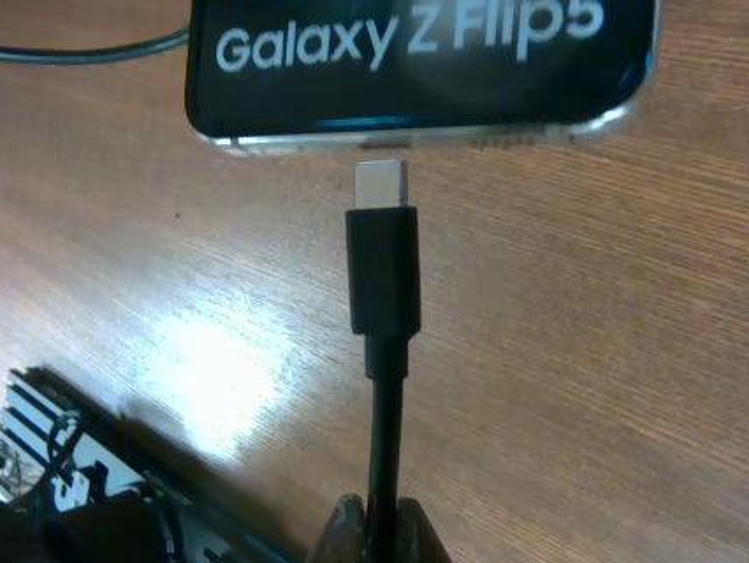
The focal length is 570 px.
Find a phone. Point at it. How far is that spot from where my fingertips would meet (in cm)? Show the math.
Where the fingertips would meet: at (385, 525), depth: about 9.5 cm
Phone: at (319, 73), depth: about 7.9 cm
Ahead = object depth - fingertip depth = 7.9 - 9.5 = -1.6 cm
Right of the fingertips: about -0.9 cm
Down from the fingertips: about -6.8 cm
Distance = sqrt(ahead^2 + right^2 + down^2) = sqrt((-1.6)^2 + (-0.9)^2 + (-6.8)^2) = 7.0 cm
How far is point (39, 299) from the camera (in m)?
0.464
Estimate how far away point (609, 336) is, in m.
0.245
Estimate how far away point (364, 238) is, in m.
0.086
